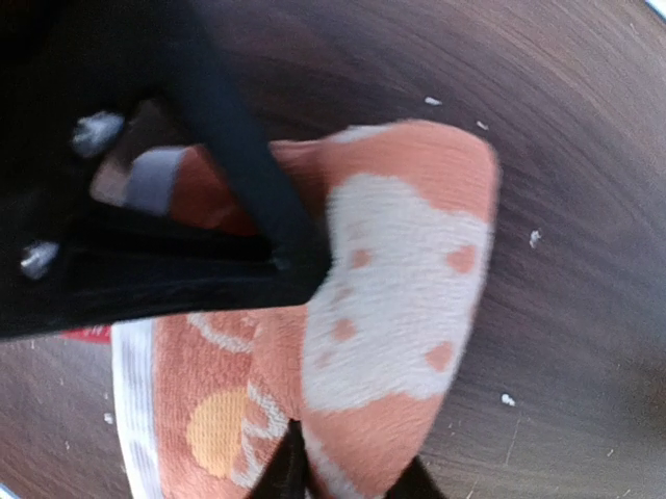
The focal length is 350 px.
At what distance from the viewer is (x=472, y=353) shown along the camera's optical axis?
0.411ft

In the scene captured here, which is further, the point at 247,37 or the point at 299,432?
the point at 247,37

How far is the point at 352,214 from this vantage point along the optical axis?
7.8 centimetres

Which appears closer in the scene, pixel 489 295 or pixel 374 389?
pixel 374 389

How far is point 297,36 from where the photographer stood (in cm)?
11.5

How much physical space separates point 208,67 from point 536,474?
0.20 m

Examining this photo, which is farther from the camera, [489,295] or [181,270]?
[489,295]

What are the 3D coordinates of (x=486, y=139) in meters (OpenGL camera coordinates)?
(0.057, 0.041, -0.123)

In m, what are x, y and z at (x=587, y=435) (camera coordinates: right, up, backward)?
(0.130, -0.098, -0.134)

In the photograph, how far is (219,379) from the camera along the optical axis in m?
0.10

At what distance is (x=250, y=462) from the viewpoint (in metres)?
0.10

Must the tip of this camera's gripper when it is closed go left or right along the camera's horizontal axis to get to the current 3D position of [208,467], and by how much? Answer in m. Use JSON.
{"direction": "left", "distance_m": 0.048}

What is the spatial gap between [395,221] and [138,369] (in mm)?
97

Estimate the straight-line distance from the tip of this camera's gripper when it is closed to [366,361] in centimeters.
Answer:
3.7

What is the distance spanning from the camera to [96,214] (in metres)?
0.06

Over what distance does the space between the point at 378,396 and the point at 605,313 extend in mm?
133

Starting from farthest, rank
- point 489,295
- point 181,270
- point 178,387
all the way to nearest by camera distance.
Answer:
point 489,295
point 178,387
point 181,270

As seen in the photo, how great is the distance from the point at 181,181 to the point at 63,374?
0.11 metres

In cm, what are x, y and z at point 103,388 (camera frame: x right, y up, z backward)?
(-9.4, -5.7, -11.2)

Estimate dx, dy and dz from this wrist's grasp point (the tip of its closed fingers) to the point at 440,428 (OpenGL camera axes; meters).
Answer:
(0.040, -0.018, -0.033)

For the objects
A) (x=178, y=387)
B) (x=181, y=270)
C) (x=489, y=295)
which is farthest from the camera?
(x=489, y=295)

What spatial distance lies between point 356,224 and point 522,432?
0.427 feet

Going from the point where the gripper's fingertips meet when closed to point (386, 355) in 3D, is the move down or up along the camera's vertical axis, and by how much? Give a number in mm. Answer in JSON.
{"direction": "up", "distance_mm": 32}

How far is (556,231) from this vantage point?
12.7 centimetres

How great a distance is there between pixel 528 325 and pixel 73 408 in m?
0.20

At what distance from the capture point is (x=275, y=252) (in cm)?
7.4

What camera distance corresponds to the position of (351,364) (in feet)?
0.24
